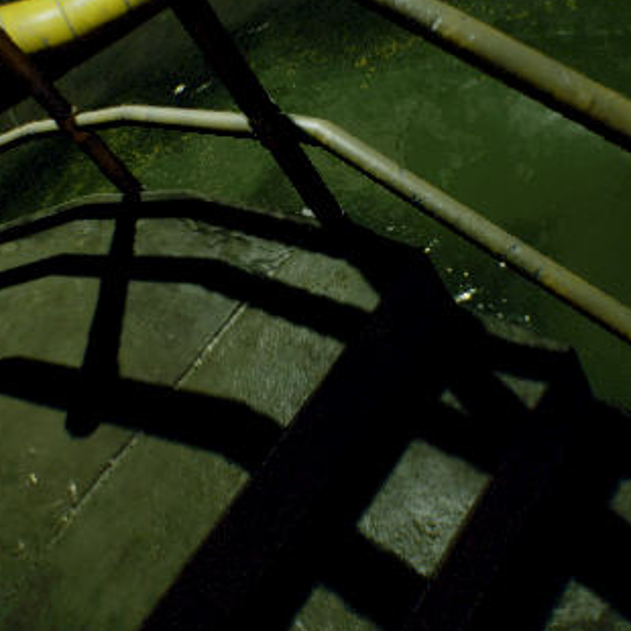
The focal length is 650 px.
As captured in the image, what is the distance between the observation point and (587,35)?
263cm

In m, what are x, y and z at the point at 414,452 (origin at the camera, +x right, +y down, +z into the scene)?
(0.17, 0.22, 1.17)

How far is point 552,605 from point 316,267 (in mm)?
672

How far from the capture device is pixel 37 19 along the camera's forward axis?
4.18 meters

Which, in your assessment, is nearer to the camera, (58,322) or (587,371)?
(58,322)

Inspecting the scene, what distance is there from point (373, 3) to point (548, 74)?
209mm

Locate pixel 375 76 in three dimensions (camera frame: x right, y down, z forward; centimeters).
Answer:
(33, -132, 341)

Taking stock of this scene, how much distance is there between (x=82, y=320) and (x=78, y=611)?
26.1 inches

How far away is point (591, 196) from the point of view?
233 cm

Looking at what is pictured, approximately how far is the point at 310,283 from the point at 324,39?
2.82m

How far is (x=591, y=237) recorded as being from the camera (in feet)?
7.33

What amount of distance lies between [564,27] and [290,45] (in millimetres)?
1682

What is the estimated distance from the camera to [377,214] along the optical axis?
9.12 feet

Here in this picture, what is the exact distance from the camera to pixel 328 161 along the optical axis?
316cm

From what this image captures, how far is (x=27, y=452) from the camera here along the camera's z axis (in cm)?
137

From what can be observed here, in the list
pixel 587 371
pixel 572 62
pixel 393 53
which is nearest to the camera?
pixel 587 371

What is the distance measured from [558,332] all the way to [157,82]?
10.8 feet

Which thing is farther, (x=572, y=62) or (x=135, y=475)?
(x=572, y=62)

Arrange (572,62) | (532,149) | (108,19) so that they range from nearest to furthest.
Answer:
(532,149), (572,62), (108,19)

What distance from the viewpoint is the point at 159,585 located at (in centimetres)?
106

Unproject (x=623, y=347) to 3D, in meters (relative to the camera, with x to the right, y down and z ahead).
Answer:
(0.90, 0.08, 1.99)

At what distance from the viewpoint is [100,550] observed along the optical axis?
115 cm

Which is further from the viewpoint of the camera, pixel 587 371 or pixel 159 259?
pixel 587 371
